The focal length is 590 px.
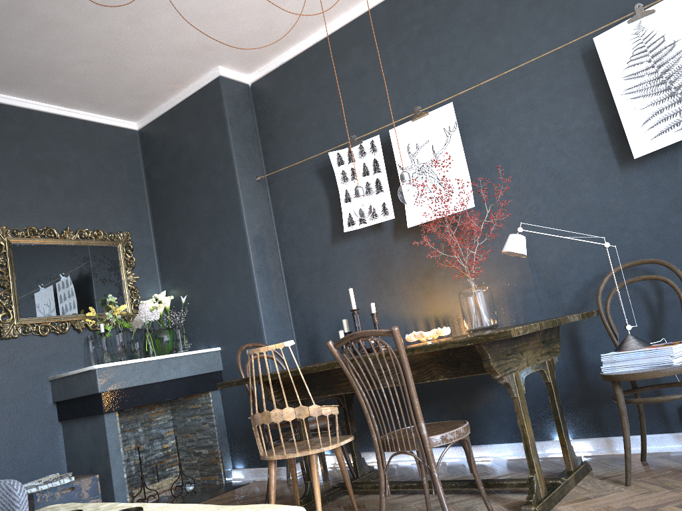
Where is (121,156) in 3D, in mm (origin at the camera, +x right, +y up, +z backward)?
(-1816, 896, -4886)

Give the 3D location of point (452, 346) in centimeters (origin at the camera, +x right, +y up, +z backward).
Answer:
(41, -30, -218)

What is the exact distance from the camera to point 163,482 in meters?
4.08

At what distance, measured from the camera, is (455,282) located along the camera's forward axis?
355cm

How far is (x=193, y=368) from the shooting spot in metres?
4.20

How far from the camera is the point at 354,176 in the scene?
390 cm

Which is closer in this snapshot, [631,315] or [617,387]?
[617,387]

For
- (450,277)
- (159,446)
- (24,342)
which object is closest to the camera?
(450,277)

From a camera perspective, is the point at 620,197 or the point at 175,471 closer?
the point at 620,197

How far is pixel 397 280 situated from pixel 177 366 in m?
1.65

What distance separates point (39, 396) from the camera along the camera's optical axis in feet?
12.9

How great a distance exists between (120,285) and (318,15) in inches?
97.6

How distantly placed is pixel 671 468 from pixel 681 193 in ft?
4.16

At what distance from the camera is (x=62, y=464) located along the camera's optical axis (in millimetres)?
3943

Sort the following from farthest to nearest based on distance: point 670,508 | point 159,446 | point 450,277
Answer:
point 159,446 > point 450,277 > point 670,508

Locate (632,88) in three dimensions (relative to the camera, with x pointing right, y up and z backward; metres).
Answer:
(1.41, 0.85, -2.86)

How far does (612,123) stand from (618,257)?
0.76 metres

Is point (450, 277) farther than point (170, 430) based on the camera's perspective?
No

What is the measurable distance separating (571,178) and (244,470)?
293 cm

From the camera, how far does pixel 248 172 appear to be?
440cm

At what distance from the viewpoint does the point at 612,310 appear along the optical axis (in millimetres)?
3009

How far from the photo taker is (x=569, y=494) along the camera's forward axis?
2472 millimetres

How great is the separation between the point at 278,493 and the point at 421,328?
1.33 meters
